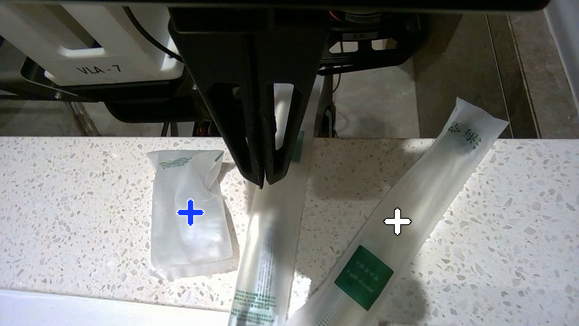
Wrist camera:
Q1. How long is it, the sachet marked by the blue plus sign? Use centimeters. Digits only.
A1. 8.6

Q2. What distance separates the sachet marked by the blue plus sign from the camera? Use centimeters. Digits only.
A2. 19.6

